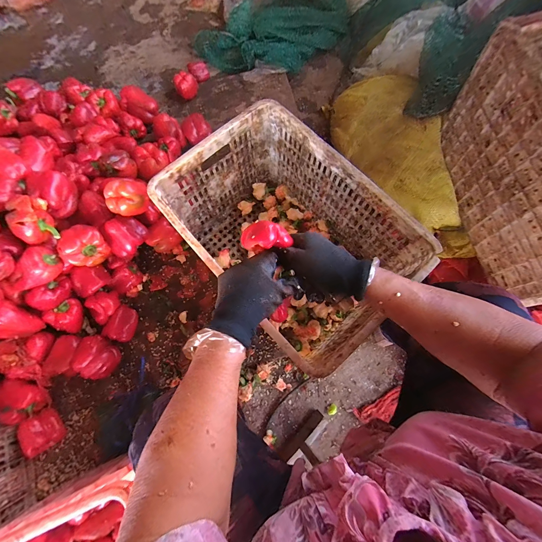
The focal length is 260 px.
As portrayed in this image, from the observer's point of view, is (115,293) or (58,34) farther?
(58,34)

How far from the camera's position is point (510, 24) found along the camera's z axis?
0.465m

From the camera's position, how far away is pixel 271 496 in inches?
12.60

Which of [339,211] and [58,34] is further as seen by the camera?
[58,34]

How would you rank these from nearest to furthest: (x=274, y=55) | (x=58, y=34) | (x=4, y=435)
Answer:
(x=4, y=435) → (x=274, y=55) → (x=58, y=34)

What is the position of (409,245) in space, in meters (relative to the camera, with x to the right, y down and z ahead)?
(0.296, -0.054, 0.564)

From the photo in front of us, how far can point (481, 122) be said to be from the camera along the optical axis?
58.3 cm

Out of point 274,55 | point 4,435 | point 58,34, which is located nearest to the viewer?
point 4,435

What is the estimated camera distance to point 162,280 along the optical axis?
77.5cm

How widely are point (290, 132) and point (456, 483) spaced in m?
0.643

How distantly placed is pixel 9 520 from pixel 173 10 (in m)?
1.730

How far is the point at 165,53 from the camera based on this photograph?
3.404 feet

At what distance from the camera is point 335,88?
1.010 meters

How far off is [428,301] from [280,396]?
53.5cm

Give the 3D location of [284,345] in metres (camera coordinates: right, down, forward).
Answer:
(0.023, 0.128, 0.455)

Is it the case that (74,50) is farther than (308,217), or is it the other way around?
(74,50)

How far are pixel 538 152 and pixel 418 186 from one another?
256mm

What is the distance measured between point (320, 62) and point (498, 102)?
27.85 inches

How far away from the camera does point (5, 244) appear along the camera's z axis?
0.610 metres

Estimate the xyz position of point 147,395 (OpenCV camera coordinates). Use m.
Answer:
(-0.309, 0.313, 0.664)

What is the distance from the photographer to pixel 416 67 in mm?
768

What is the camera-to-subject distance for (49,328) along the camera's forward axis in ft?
2.224

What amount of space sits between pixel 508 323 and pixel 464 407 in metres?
0.141
